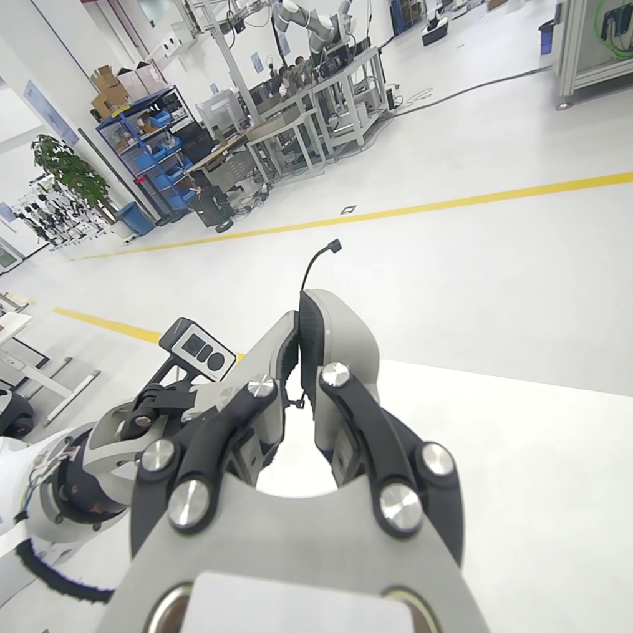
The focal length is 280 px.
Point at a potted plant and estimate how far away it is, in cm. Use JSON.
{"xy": [53, 156], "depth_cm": 418.4}
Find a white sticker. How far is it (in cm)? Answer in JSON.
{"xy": [236, 616], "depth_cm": 4.4}
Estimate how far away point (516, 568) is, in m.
0.27
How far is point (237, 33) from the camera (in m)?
3.41
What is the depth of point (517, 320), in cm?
114.1
